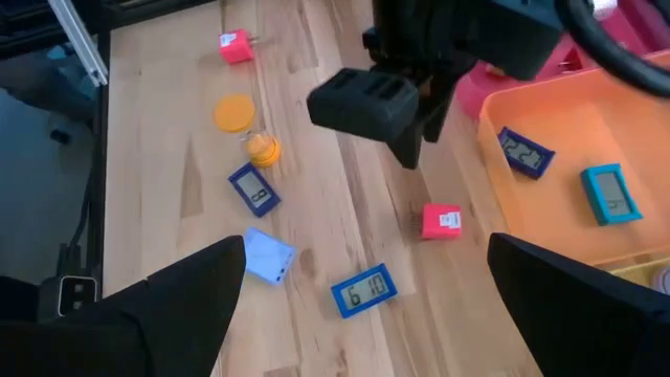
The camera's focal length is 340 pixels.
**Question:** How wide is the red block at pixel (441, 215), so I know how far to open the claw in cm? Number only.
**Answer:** 3.7

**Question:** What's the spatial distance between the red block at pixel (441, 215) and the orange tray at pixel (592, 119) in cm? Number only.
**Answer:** 22.6

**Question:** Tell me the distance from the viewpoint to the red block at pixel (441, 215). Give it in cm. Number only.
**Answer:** 34.9

